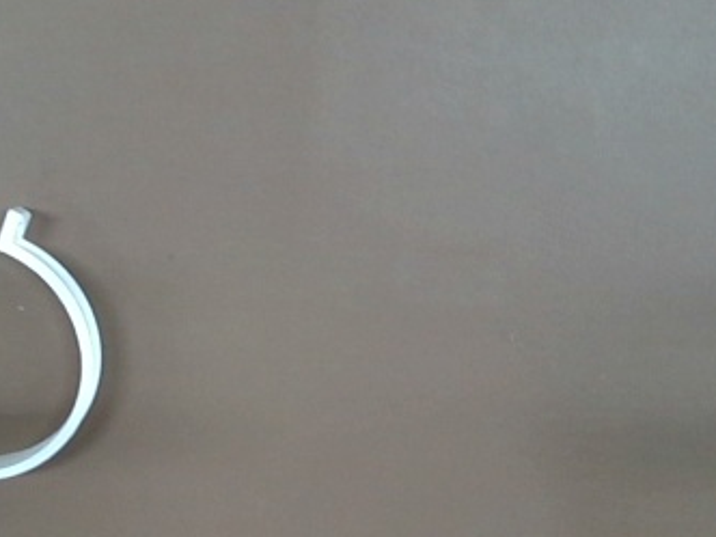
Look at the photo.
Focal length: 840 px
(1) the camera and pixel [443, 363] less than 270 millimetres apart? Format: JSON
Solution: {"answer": false}
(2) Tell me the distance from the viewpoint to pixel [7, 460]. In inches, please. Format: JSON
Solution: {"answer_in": 20.0}
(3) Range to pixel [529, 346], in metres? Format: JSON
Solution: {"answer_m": 0.542}
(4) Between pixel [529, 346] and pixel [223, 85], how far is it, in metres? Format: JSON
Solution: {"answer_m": 0.248}
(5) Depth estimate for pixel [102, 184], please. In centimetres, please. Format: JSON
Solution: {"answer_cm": 49.9}
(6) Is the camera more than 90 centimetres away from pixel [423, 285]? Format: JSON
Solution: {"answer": false}
